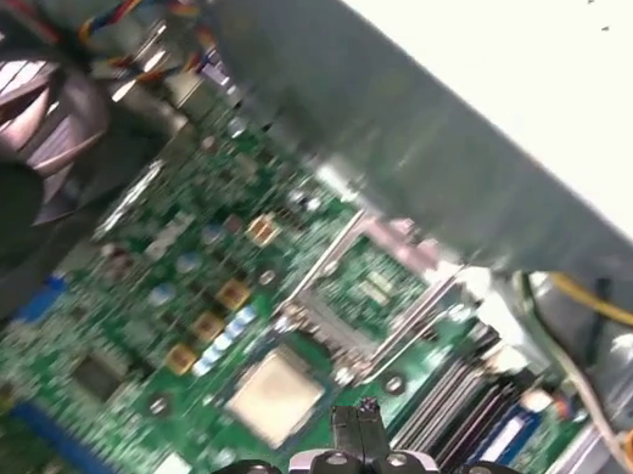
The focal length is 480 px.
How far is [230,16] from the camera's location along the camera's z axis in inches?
5.43

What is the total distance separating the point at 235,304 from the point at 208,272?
20 mm

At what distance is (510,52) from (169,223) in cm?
17.5

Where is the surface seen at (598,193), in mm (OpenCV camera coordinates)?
(48, -7, 80)

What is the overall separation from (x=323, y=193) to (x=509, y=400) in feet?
0.402

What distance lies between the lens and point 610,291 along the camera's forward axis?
0.752 feet

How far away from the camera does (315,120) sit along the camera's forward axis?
0.173 metres

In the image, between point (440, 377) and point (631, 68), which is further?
point (440, 377)

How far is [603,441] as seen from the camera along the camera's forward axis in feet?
0.721

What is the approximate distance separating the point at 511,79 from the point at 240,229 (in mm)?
158

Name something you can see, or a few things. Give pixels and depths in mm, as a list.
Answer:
- cpu (274, 393): 212 mm
- open socket (365, 292): 220 mm

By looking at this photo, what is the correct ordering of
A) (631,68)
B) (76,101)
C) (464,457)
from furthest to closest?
(464,457) → (76,101) → (631,68)

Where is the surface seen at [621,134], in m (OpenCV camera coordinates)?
(0.052, -0.018, 0.080)

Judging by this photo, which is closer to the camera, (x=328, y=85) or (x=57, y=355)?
(x=328, y=85)

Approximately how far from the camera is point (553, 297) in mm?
229

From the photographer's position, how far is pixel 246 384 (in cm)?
21.3

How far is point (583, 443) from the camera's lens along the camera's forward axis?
219mm

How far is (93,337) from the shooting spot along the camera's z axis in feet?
0.718
